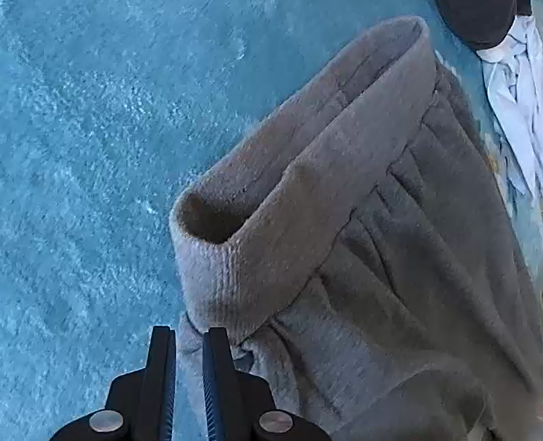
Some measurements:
So which is further, the point at (178, 71) or the point at (44, 119)? the point at (178, 71)
Which of the point at (264, 194) and the point at (90, 322) is at the front, depth-wise? the point at (90, 322)
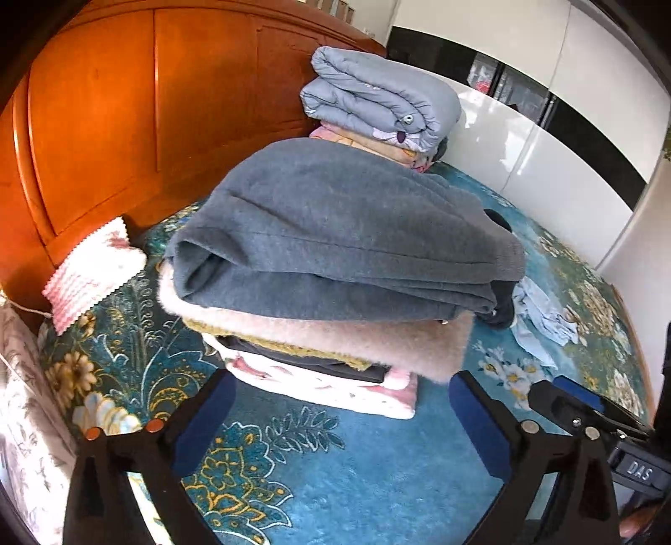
So which is further, the point at (135, 214) or the point at (305, 355)? the point at (135, 214)
Which of the point at (154, 361) and the point at (405, 83) is at the front, depth-wise? the point at (154, 361)
